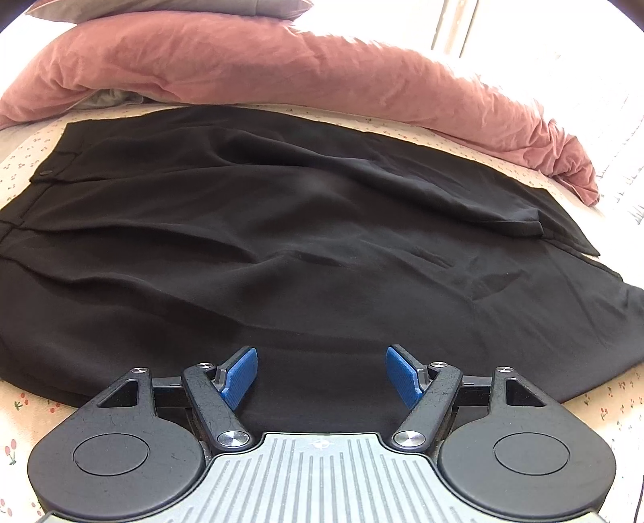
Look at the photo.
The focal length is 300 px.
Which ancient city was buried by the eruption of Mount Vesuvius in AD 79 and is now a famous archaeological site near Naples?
The city was Pompeii.
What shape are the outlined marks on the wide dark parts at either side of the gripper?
Round
Please identify which of the rolled duvet at <282, 64> and the spot at pixel <433, 400> is nearest the camera. Format: JSON
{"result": "spot at pixel <433, 400>"}
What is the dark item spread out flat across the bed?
A piece of black fabric, possibly a garment
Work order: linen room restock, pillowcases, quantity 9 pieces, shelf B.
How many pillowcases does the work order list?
The work order lists 9 pillowcases.
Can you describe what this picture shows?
A gripper with blue-tipped fingers faces a black cloth item laid out on a patterned bed sheet, with a bunched-up pink cover behind it.
The rolled duvet at <282, 64> to the spot at pixel <408, 229>, how far? I need it in cm. Format: JSON
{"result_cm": 34.9}
